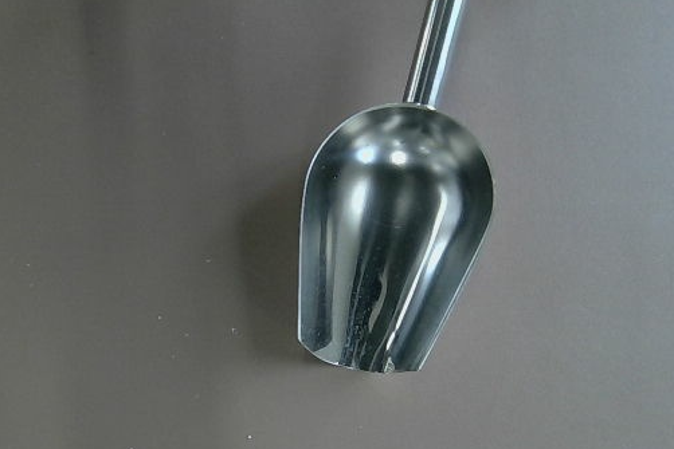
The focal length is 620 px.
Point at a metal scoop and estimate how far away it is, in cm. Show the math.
Location: (398, 190)
Endpoints: (312, 162), (489, 171)
Apparent size = sqrt((489 - 312)^2 + (171 - 162)^2) = 177 px
Physical size ≈ 9.0 cm
Depth = focal length * physical size / apparent size = 620 * 9.0 / 177 = 31.5 cm
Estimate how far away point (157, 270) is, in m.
0.363
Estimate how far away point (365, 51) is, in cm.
35.6
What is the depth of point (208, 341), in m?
0.363
